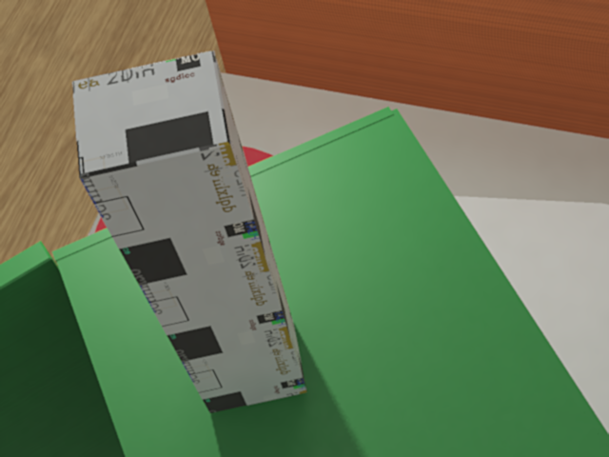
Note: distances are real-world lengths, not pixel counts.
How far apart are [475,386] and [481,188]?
0.450 metres

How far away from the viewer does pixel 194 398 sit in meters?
0.467

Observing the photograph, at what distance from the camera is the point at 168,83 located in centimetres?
30.9

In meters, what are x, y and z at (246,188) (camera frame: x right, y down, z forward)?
(-0.019, -0.013, 0.330)

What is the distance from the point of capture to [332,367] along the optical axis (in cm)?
46.6

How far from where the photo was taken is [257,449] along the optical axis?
450mm

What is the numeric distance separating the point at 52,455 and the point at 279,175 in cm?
27.7

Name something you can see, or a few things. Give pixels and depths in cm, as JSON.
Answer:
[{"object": "box", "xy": [189, 224], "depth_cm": 32.6}]

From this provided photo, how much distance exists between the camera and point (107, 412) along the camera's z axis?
26.26 inches

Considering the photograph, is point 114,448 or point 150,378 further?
point 114,448

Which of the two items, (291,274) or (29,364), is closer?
(291,274)

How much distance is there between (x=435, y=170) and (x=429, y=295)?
7.3cm

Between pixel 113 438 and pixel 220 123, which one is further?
pixel 113 438

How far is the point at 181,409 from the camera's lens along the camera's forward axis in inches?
18.28

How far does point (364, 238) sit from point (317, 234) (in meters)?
0.025

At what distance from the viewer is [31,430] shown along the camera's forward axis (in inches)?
24.75

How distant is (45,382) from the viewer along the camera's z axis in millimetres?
598

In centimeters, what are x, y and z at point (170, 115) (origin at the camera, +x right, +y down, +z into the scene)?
(-4.1, -3.4, 30.2)
